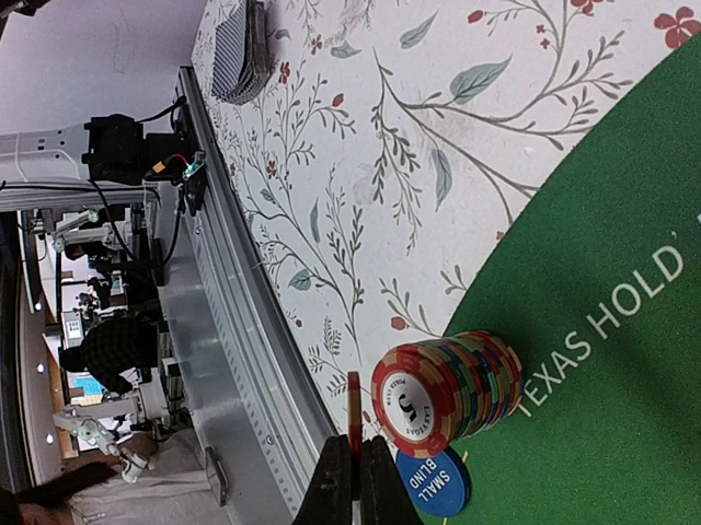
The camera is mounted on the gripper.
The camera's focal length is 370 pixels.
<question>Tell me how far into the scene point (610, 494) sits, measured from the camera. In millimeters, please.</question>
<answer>About 95 millimeters</answer>
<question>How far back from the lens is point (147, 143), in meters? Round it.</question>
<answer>About 0.44 meters</answer>
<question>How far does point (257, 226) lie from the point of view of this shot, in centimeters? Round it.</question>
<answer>About 31 centimeters</answer>
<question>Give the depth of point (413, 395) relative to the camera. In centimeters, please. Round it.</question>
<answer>About 11 centimeters</answer>
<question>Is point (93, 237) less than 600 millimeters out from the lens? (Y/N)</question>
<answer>N</answer>
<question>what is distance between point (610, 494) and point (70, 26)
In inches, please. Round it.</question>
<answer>About 31 inches</answer>
